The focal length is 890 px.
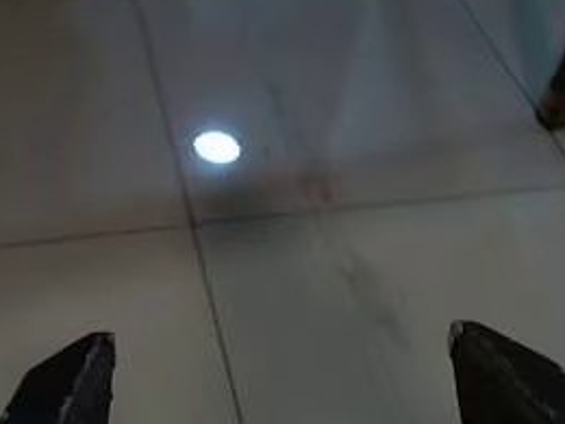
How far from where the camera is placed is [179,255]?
1028 millimetres

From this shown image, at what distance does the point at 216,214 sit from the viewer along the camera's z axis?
1.085 metres

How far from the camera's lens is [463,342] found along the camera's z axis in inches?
4.29

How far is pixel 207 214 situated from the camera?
1081 mm

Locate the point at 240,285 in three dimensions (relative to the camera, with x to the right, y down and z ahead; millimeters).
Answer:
(-51, 86, 1014)

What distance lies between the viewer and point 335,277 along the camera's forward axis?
3.421ft

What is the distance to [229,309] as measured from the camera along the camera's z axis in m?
0.987

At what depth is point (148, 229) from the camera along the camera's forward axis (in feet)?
3.443

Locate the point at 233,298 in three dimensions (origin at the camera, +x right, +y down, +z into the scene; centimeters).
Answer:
(-5.8, 10.0, 99.9)

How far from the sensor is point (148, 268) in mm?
1009

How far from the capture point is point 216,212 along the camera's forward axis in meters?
1.087
